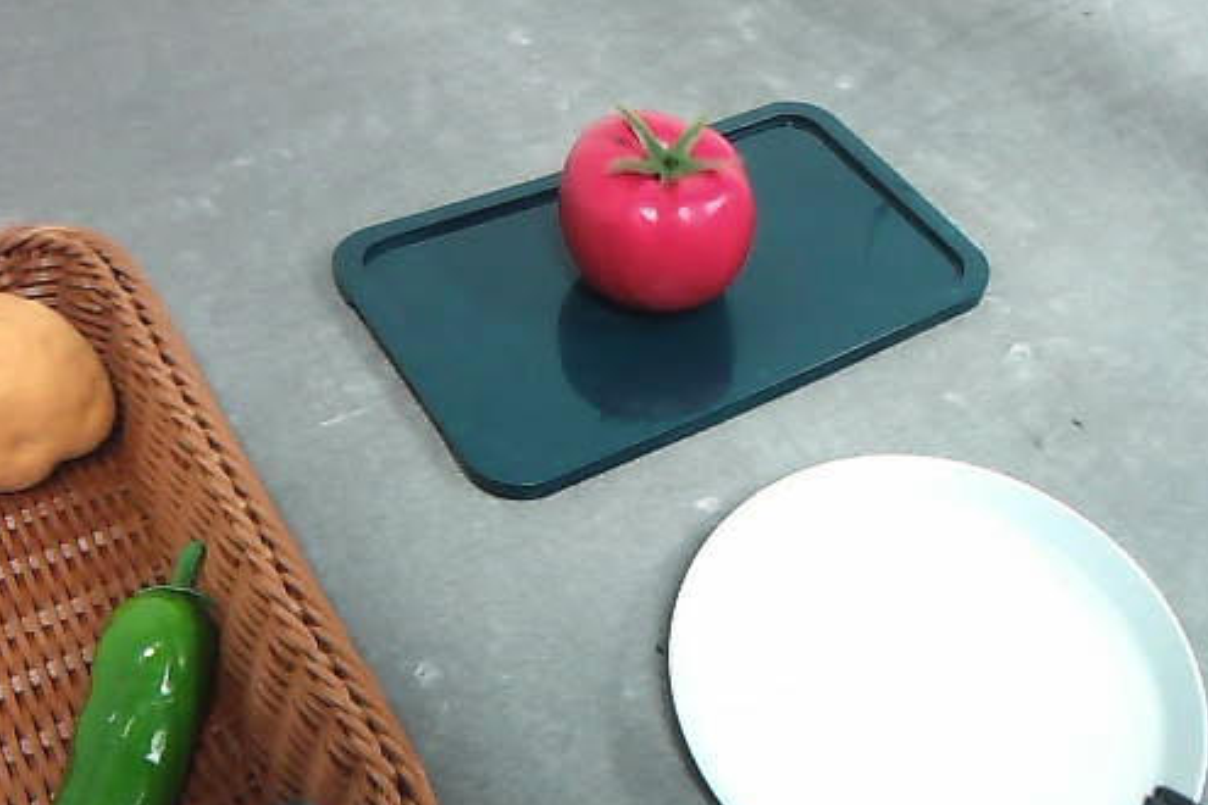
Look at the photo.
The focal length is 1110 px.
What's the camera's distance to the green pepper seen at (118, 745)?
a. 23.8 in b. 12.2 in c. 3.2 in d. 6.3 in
b
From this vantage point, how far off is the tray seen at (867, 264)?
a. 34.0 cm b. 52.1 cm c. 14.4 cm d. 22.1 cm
b
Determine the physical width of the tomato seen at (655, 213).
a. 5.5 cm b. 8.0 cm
b
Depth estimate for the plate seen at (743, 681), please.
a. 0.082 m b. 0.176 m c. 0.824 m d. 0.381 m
d
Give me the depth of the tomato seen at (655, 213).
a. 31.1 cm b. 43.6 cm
b
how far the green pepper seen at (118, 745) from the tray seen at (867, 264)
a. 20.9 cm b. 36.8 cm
b
